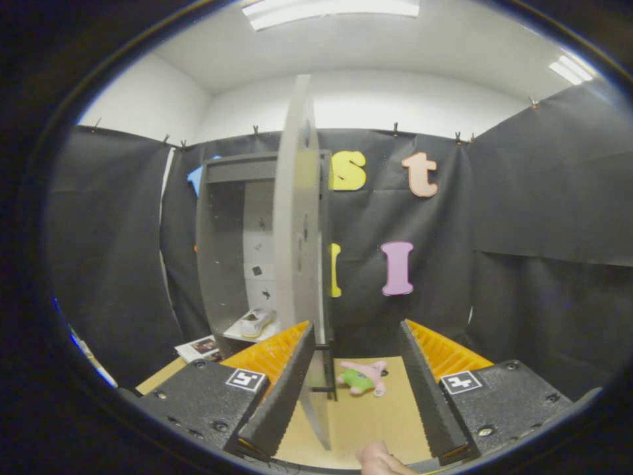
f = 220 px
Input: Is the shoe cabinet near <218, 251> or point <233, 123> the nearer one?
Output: shoe cabinet near <218, 251>
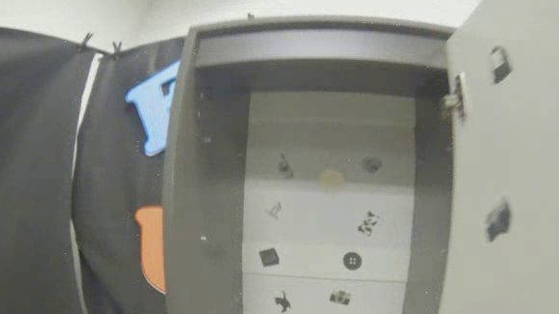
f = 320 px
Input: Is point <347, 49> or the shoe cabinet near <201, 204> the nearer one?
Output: point <347, 49>
